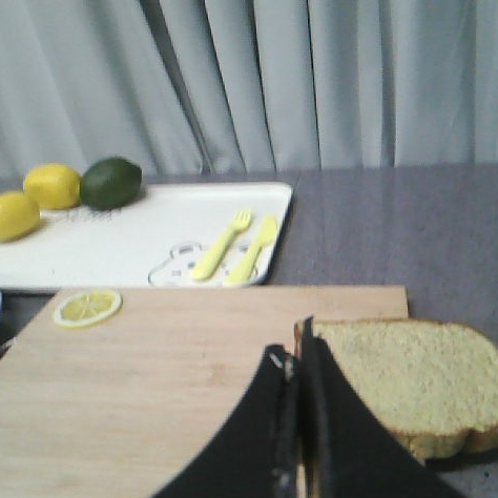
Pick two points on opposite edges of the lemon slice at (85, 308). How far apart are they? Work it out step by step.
True span ~ 6.1 cm
Edge pixels: (53, 315), (122, 301)
Apparent span = sqrt((122 - 53)**2 + (315 - 301)**2) = 70 px
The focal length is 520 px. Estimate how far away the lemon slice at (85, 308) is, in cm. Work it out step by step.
Distance from the camera = focal length * true span / apparent span = 520 * 6.1 / 70 = 45.3 cm
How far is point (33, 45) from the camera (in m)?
0.78
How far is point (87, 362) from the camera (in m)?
0.41
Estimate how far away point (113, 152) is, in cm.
84.3
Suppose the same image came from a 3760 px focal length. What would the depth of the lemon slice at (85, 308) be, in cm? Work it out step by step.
Distance from the camera = focal length * true span / apparent span = 3760 * 6.1 / 70 = 327.7 cm
